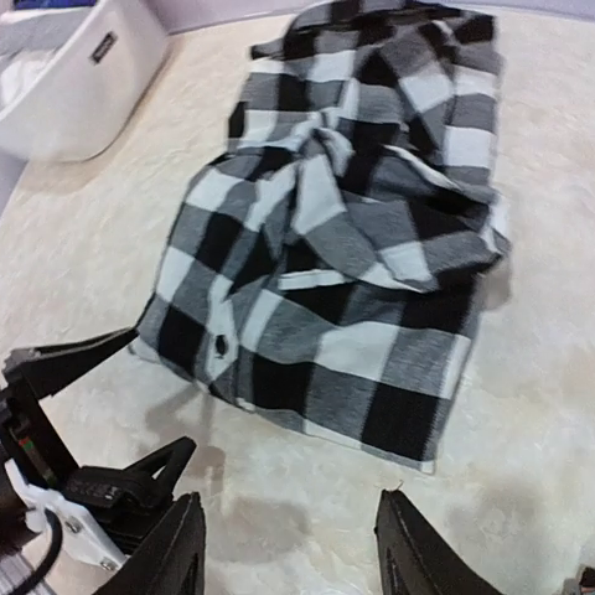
**Which way should the end effector shift to line up with the checkered cloth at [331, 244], left or right? Reply in plain English.**
To center on the checkered cloth, the arm must translate right.

